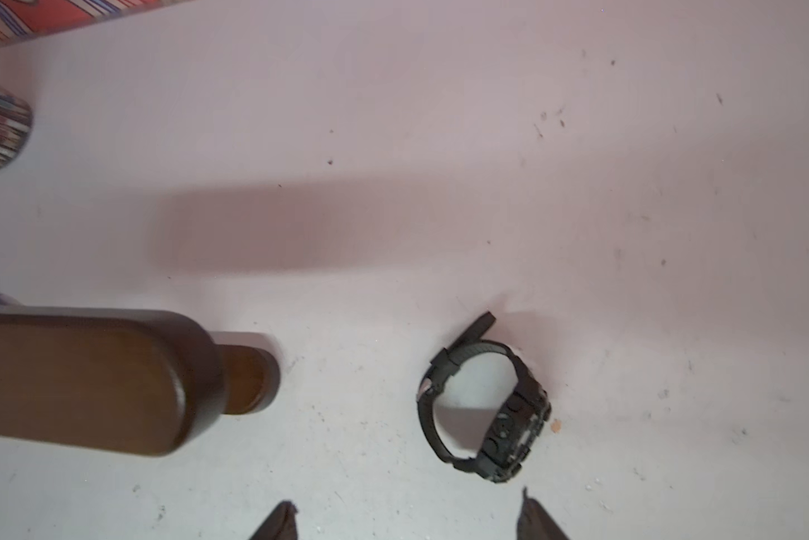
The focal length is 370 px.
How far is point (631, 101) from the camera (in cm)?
26.7
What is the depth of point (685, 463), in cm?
21.5
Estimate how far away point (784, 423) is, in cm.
20.8
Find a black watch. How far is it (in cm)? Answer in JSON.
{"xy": [523, 415], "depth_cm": 19.3}
